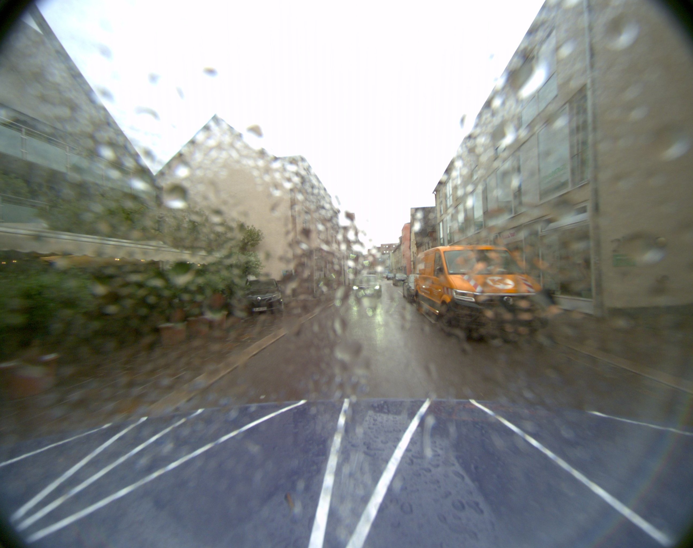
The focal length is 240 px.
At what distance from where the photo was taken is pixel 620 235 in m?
6.08

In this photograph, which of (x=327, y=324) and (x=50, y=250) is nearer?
(x=50, y=250)

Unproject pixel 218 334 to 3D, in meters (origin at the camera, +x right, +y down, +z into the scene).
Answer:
(-3.69, 1.63, 6.93)

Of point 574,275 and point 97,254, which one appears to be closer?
point 97,254

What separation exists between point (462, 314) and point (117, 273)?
1085cm

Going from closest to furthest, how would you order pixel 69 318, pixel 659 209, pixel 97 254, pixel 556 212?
pixel 69 318 → pixel 97 254 → pixel 659 209 → pixel 556 212

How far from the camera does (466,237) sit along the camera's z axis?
16678 millimetres

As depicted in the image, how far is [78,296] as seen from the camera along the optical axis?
11.9 feet

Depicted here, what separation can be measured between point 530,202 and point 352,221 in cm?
3058

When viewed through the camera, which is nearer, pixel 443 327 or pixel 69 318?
pixel 69 318

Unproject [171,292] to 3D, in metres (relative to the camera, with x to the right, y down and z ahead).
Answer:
(-3.82, 0.33, 5.28)

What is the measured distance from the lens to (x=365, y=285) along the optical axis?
1564cm

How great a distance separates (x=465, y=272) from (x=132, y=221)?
1133 centimetres

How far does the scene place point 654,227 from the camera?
5.98 metres

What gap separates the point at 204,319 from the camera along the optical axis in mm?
7077

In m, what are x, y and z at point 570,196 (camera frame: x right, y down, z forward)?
(6.57, -2.36, 7.17)

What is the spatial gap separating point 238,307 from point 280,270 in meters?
6.40

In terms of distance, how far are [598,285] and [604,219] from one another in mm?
1663

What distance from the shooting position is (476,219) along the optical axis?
14.9 metres

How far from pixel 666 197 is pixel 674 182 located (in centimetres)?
39

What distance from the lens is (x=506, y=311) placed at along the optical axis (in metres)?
4.73

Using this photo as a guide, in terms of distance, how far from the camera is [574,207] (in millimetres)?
7044

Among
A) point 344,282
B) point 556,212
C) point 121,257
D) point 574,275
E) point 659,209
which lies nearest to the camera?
point 121,257
